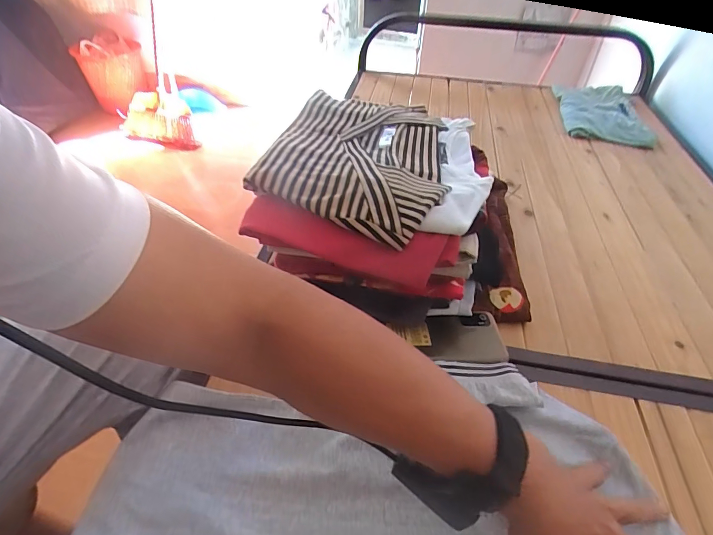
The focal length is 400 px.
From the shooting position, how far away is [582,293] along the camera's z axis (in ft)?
1.791

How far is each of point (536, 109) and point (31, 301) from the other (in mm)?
1130

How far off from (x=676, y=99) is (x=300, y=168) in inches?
43.93

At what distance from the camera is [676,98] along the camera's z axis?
1.018 meters

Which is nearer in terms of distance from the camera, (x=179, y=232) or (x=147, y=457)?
(x=179, y=232)

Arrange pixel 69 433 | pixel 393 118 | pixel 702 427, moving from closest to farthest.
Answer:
pixel 69 433 → pixel 702 427 → pixel 393 118

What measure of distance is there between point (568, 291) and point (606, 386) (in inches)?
5.63

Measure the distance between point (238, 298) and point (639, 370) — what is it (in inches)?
18.25

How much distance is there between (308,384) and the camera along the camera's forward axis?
25.2 cm

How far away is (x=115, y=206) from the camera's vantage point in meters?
0.194

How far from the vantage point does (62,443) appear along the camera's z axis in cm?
37.2

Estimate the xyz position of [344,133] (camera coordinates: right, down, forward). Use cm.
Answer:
(-1.5, -17.0, 50.3)

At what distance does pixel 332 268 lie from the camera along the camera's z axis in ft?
1.376

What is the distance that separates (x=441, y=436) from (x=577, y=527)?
4.52 inches

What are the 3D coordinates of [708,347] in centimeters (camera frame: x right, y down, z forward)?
(43.1, 9.8, 48.6)

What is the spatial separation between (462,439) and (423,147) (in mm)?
407

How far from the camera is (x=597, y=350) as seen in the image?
47.7 centimetres

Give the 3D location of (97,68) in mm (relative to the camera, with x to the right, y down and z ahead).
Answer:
(-1020, -784, 1562)

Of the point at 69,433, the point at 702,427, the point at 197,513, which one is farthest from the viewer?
the point at 702,427

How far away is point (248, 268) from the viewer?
0.240 metres

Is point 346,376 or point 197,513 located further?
point 197,513

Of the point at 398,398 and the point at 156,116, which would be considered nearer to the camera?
the point at 398,398

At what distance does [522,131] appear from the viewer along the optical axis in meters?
0.954
